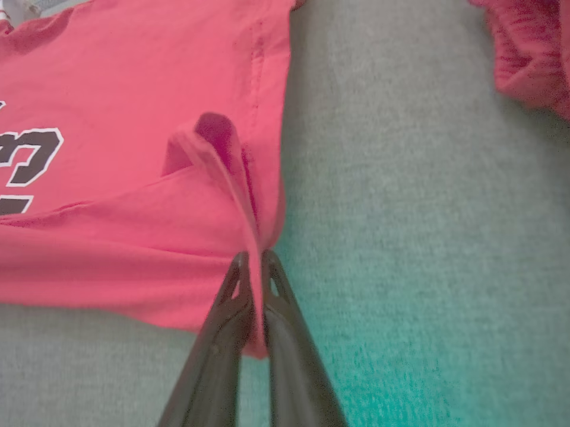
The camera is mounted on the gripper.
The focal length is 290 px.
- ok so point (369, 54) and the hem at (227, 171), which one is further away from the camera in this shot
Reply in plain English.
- Of the two, point (369, 54) and the hem at (227, 171), the farther is point (369, 54).
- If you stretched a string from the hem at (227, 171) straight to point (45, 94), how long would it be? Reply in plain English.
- The straight-line distance between the hem at (227, 171) and point (45, 94) is 17.0 cm.
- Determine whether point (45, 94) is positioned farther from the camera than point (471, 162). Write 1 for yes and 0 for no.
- 1
